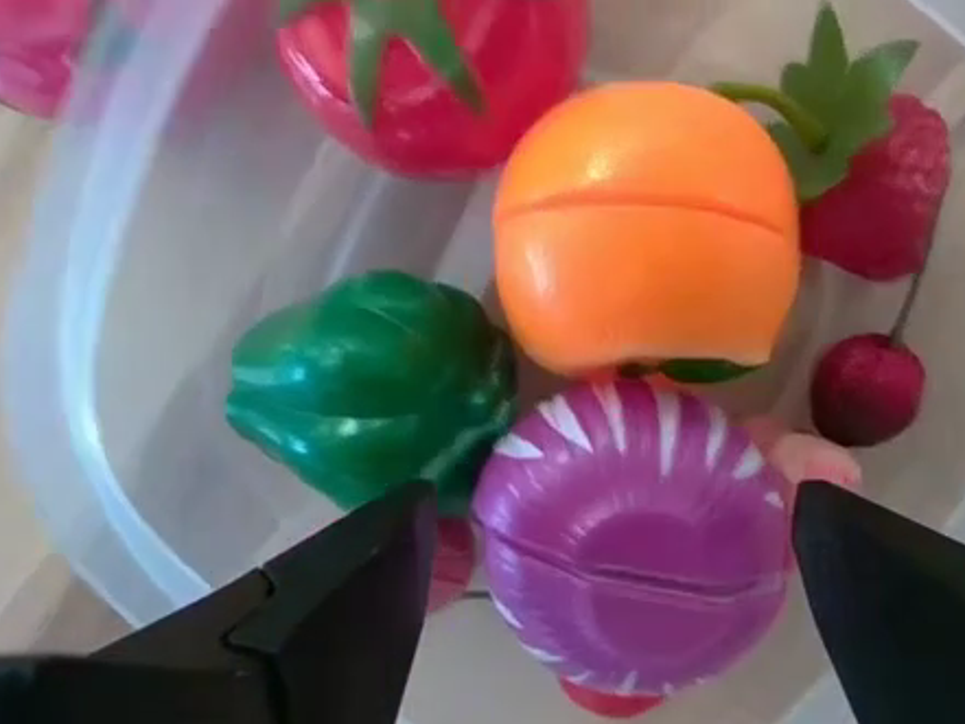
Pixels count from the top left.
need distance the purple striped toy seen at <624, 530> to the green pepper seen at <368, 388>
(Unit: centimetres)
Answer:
4.8 cm
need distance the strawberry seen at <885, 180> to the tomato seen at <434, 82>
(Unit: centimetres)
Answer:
7.8 cm
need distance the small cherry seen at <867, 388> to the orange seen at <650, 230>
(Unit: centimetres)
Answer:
6.6 cm
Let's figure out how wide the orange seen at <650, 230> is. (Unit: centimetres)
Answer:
4.7 cm
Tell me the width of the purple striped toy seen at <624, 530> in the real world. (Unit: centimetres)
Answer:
4.7 cm
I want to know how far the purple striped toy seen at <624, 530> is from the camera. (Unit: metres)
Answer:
0.102 m
